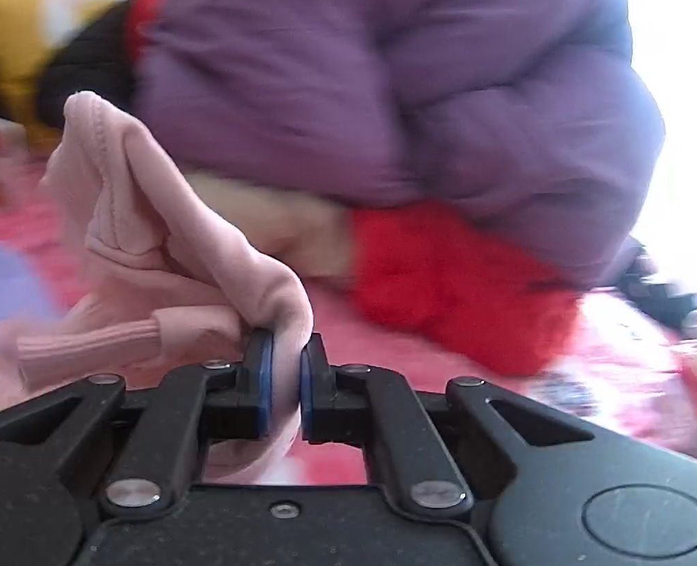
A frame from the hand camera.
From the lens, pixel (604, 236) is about 61.6 centimeters away.
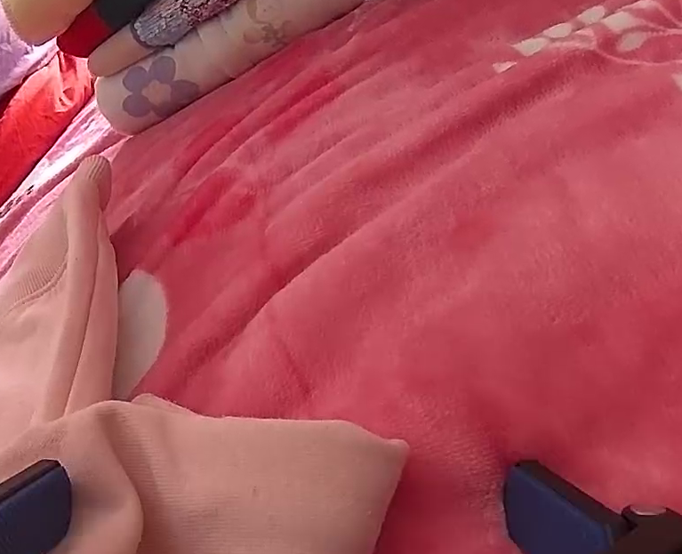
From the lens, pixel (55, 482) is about 11.1 centimeters away.
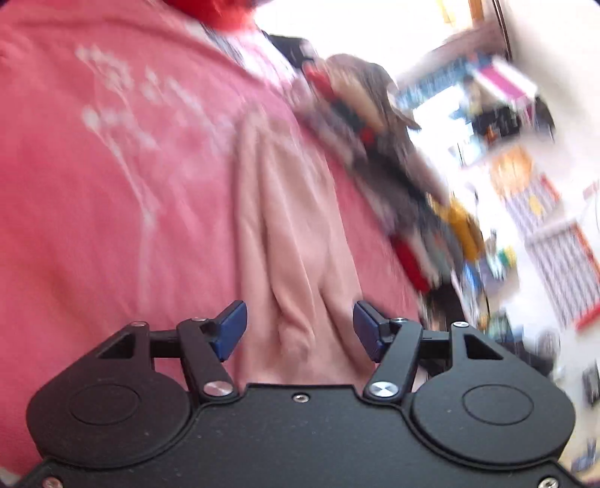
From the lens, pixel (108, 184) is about 13.1 centimeters away.
